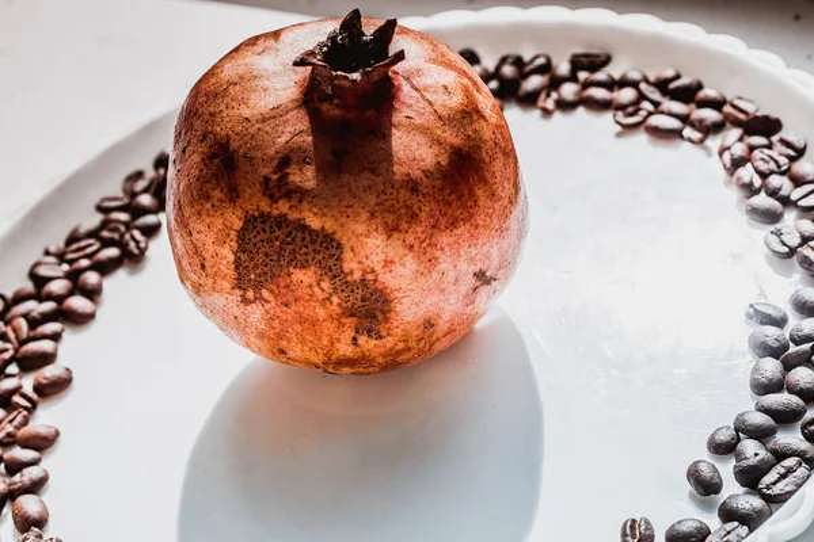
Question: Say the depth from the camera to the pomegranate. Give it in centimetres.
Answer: 35.7 centimetres

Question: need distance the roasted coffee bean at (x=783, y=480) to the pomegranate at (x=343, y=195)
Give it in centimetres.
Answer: 11.7 centimetres

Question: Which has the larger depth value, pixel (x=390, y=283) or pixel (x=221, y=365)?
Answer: pixel (x=221, y=365)

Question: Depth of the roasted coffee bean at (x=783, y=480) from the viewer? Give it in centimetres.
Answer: 36.8 centimetres

